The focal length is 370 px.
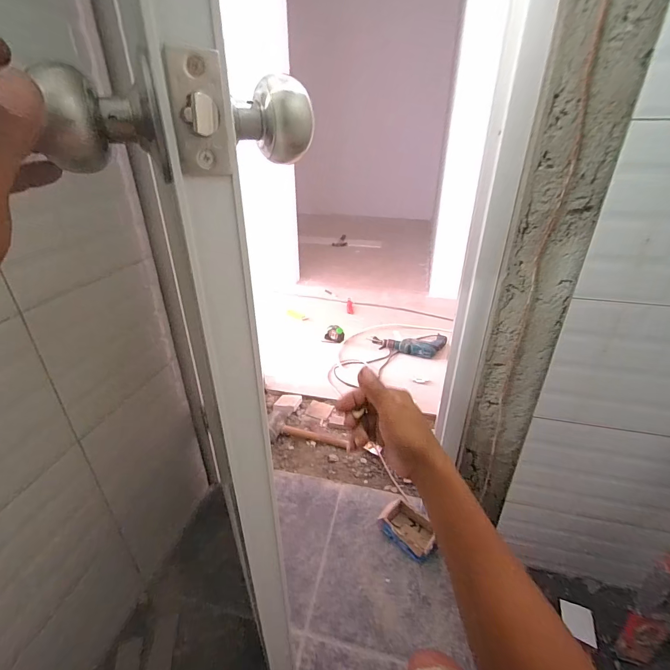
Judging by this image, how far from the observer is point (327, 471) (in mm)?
1189

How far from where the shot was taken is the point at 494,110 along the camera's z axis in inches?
22.72

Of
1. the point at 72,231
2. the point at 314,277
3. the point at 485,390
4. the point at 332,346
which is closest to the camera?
the point at 72,231

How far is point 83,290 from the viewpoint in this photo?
607 mm

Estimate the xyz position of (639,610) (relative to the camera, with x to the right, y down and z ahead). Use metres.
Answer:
(0.659, 0.596, 0.799)

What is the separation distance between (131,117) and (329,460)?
3.816 ft

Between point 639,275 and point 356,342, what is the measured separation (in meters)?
1.24

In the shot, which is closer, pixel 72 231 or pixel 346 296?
pixel 72 231

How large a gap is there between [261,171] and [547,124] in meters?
1.75

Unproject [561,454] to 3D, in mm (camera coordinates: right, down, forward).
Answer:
(568, 300, 930)

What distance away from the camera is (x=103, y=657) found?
74.9 cm

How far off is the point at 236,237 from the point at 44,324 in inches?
19.65

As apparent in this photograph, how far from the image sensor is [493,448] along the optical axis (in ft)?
2.63

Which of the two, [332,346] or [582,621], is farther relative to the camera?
[332,346]

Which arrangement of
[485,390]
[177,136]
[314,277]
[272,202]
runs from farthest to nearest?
[314,277], [272,202], [485,390], [177,136]

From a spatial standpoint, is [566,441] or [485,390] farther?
[566,441]

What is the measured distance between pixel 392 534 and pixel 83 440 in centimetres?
75.7

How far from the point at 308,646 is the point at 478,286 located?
81.8 cm

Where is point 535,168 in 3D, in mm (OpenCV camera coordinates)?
(290, -241, 536)

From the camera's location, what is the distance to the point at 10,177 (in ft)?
0.57

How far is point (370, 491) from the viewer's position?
1.12 metres

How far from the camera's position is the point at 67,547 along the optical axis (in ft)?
2.19

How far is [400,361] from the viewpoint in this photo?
60.36 inches
